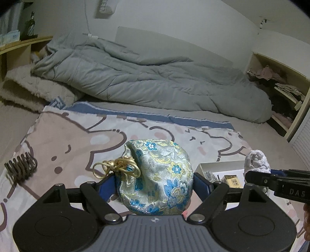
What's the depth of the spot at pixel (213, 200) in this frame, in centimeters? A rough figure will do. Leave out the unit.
7

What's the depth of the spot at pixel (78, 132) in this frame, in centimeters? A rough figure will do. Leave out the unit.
45

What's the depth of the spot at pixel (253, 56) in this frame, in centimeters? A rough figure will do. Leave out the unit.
114

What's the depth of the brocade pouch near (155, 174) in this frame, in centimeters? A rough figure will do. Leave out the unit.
12

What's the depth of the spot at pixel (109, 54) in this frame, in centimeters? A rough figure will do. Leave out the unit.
77

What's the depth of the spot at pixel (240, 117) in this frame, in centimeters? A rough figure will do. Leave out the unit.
94

